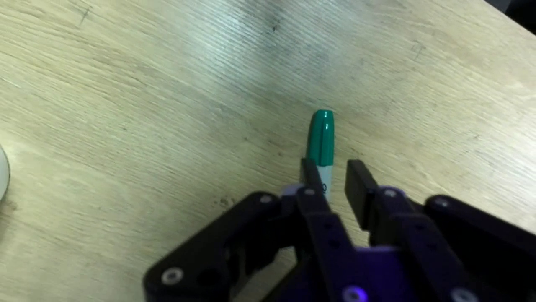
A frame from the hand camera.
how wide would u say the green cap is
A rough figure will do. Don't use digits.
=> one inch
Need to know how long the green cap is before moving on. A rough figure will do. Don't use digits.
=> two inches
